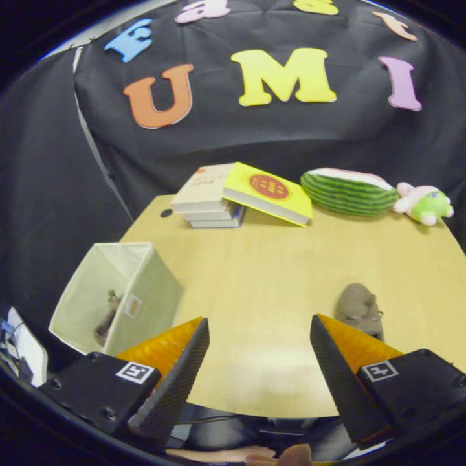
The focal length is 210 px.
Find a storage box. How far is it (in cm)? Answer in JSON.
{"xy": [87, 294], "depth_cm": 34.4}
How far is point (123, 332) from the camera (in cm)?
26.2
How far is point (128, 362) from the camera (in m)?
0.068
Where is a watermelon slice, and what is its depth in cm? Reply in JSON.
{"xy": [347, 192], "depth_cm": 53.8}
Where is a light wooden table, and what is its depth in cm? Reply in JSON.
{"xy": [284, 272], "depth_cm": 49.2}
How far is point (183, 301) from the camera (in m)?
0.461
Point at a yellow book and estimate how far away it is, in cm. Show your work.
Location: (268, 192)
Endpoints: (226, 178), (311, 209)
Span in the image = √((311 - 226)² + (209 - 178)²) = 90 px
Physical span ≈ 26.7 cm
Depth = focal length × physical span / span in the image = 210 × 26.7 / 90 = 62.3 cm
